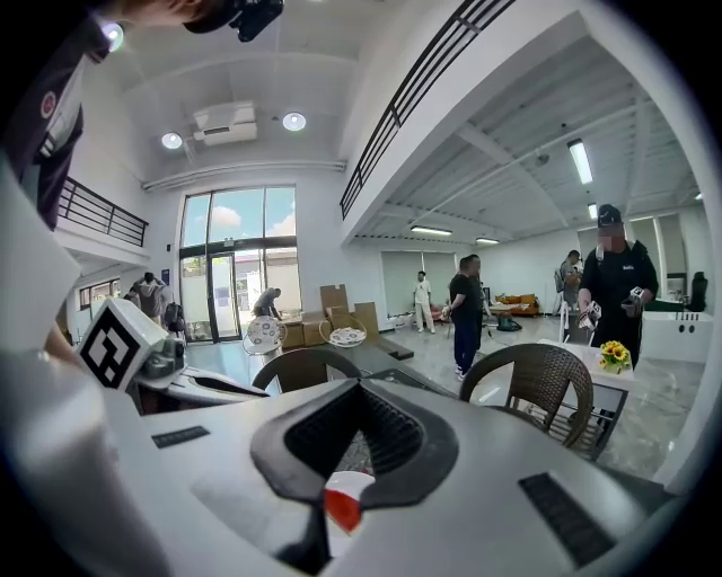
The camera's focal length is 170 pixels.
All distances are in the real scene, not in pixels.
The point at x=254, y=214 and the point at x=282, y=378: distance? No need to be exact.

~14 feet

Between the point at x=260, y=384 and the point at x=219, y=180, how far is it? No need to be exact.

~17 feet

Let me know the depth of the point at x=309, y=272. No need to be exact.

~13 feet

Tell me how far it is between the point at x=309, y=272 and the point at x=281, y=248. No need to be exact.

~3 feet

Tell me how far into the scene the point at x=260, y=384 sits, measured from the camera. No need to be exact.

~2 feet

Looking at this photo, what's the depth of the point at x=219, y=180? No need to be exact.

~10 feet

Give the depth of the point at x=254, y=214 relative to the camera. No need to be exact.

~12 feet

